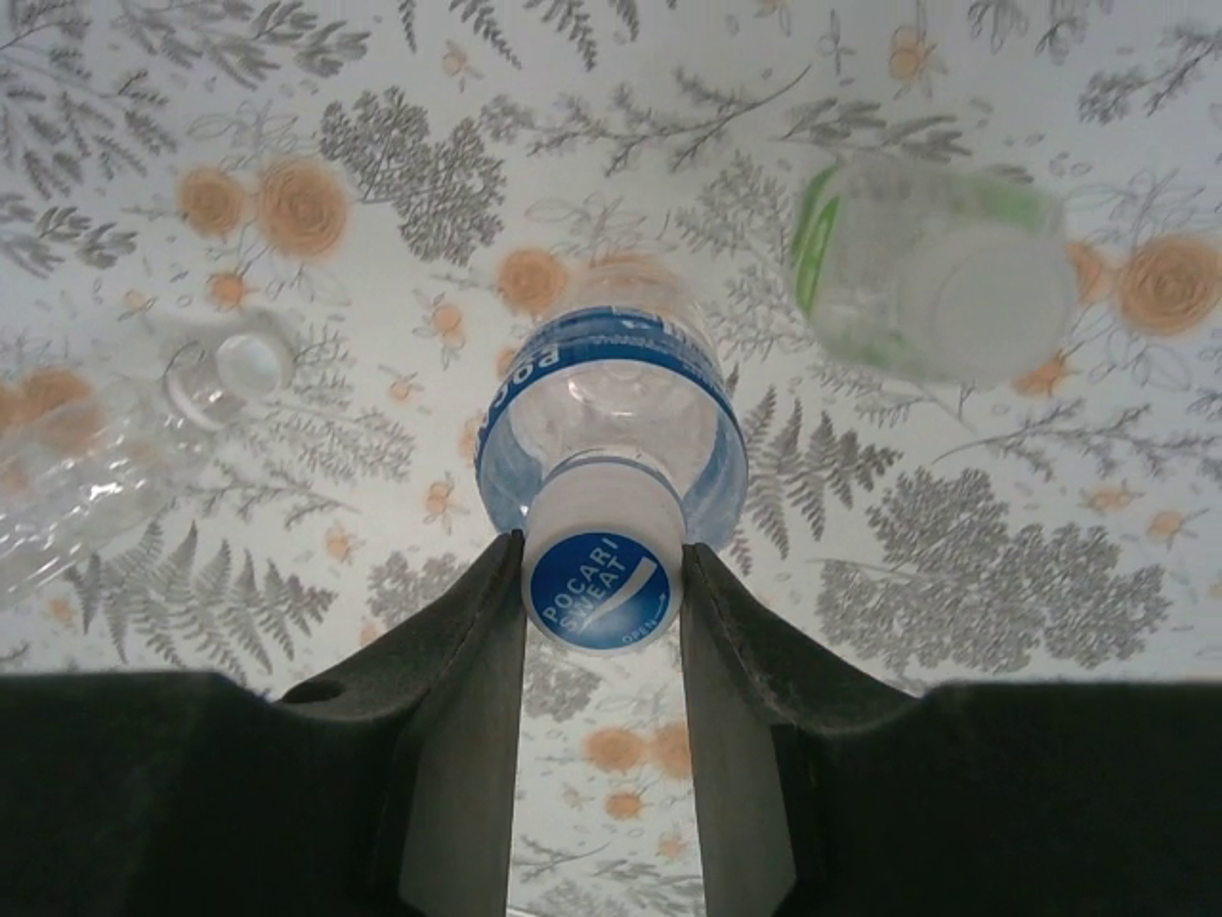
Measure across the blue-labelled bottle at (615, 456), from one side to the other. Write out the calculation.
True size ≈ 5.8 cm
Edges: (488, 508), (733, 410)
Size in pixels = √((733 − 488)² + (508 − 410)²) = 264 px
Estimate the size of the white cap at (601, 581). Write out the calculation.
True size ≈ 3.5 cm
Edges: (597, 654), (609, 459)
Size in pixels = √((609 − 597)² + (654 − 459)²) = 195 px
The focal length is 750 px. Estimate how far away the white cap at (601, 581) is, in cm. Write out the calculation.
Depth = focal length × true size ÷ size in pixels = 750 × 3.5 ÷ 195 = 13.5 cm
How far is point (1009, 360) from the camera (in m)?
0.157
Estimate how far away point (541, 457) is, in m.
0.158
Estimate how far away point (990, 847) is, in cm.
3.5
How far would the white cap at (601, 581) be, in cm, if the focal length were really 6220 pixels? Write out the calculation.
Depth = focal length × true size ÷ size in pixels = 6220 × 3.5 ÷ 195 = 111.6 cm
